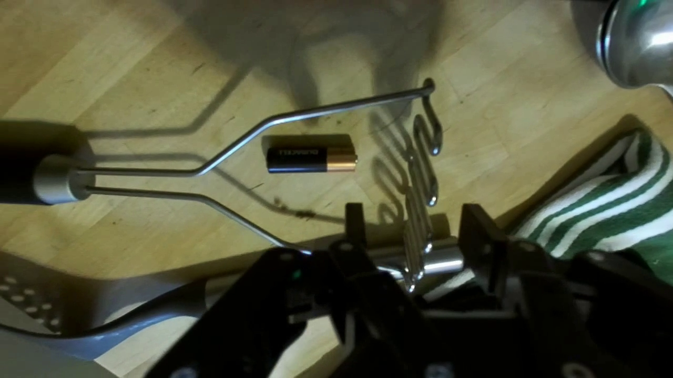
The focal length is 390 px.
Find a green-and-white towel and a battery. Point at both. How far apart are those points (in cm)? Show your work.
Green-and-white towel: at (608, 213), depth ≈ 22.5 cm
Battery: at (288, 159), depth ≈ 20.6 cm
Difference across the image ≈ 18.7 cm
Depth difference = 22.5 − 20.6 = 1.9 cm
Straight-line distance = √(difference across the image² + depth difference²) = √(18.7² + 1.9²) = 18.8 cm
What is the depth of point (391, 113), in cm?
21.2
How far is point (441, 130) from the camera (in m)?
0.206
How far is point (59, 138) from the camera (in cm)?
20.5
